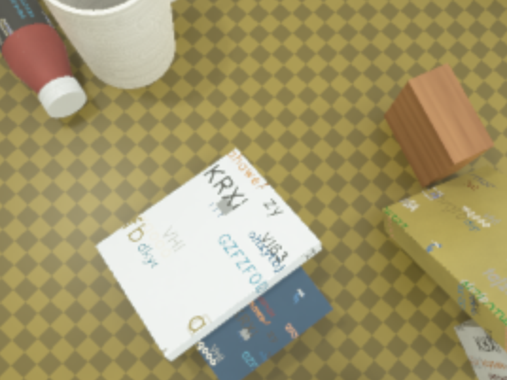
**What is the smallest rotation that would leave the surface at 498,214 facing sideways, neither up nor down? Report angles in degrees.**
43 degrees.

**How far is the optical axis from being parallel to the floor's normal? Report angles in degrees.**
15 degrees.

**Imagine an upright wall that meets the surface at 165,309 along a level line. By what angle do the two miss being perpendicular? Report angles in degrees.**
20 degrees.

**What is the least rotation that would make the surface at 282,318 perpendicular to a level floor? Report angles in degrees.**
90 degrees.

